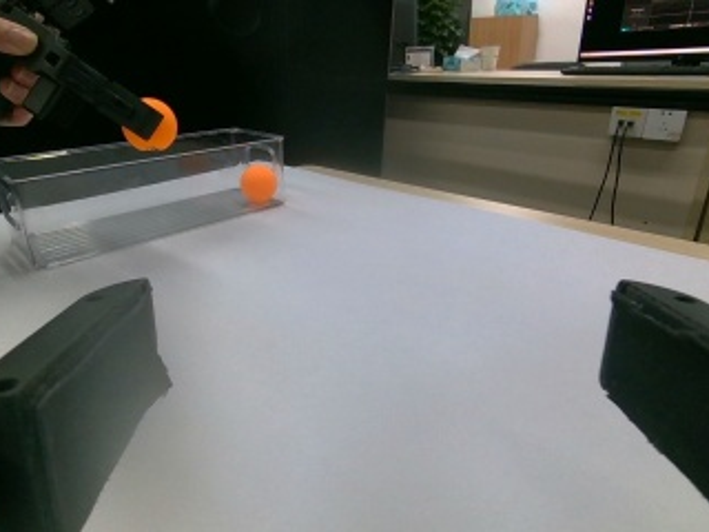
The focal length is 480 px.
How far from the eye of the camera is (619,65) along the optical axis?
4.989ft

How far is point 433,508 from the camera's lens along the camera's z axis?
177 millimetres

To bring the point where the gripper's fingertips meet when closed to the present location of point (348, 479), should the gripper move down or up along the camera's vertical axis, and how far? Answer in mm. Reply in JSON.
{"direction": "down", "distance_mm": 78}

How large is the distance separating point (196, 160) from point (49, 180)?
0.405 feet

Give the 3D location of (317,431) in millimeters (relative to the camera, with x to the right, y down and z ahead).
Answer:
(-16, 73, 213)

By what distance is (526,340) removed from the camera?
28.0cm

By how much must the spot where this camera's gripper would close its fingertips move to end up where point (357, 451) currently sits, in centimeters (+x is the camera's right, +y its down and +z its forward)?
(-0.3, 7.1, 9.0)

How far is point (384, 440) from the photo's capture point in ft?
0.685

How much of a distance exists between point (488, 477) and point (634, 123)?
4.623 feet

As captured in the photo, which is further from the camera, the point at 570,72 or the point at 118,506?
the point at 570,72

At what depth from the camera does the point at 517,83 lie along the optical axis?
1.482 m

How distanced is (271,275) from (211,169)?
5.91 inches

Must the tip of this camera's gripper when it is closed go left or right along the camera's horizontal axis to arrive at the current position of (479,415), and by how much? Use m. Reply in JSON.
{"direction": "right", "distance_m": 0.053}

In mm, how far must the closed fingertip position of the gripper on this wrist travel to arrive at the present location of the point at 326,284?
236

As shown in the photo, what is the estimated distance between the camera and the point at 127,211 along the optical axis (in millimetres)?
399

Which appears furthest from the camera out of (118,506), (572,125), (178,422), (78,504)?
(572,125)

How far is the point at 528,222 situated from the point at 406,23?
6.162 ft

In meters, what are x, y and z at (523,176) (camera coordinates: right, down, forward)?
(0.553, -0.294, 1.601)

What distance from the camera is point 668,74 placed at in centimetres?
129.8

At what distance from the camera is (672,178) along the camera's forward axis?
4.372 feet

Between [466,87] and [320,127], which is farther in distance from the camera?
[466,87]

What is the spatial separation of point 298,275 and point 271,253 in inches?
1.99

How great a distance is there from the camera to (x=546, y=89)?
58.09 inches

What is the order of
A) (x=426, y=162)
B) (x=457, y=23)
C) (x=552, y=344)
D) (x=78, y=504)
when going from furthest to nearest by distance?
(x=457, y=23)
(x=426, y=162)
(x=552, y=344)
(x=78, y=504)

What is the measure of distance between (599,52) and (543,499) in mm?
1762

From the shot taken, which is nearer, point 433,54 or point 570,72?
point 570,72

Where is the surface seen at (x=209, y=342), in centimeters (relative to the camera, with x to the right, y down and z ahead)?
(-8.5, 4.5, 27.9)
